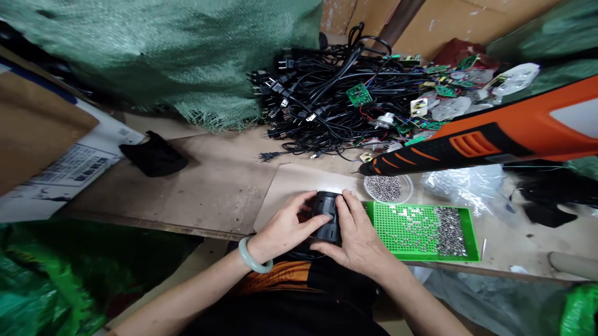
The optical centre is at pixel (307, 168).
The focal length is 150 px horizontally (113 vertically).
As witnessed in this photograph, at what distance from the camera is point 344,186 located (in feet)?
1.198

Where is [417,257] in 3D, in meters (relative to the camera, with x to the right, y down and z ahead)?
(0.247, 0.264, 0.332)

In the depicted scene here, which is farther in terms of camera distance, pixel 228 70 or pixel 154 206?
pixel 154 206

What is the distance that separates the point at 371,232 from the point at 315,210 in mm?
108

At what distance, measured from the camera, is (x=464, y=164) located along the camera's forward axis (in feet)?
0.311

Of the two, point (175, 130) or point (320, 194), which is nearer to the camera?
point (320, 194)

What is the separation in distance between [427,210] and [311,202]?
299 millimetres

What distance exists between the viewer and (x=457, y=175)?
1.052ft

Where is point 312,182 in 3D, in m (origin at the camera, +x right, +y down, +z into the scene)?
(0.012, 0.044, 0.357)

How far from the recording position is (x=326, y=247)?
238mm

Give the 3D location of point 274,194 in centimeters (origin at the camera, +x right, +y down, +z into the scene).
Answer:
(-7.4, 7.7, 33.6)

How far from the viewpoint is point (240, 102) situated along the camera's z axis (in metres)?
0.303

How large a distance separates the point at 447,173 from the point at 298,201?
33.7 centimetres

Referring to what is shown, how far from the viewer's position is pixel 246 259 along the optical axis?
206 mm

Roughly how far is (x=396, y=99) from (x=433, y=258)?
49.3 cm

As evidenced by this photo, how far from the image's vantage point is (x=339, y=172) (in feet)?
1.227

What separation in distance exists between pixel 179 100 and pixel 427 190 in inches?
23.69

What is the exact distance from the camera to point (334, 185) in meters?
0.361

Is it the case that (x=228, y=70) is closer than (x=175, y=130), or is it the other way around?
(x=228, y=70)

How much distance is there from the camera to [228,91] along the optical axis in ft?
0.938

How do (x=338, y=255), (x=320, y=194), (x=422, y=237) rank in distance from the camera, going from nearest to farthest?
(x=338, y=255)
(x=320, y=194)
(x=422, y=237)

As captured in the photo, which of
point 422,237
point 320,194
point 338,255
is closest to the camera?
point 338,255

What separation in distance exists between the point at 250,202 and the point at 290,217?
13.2 cm
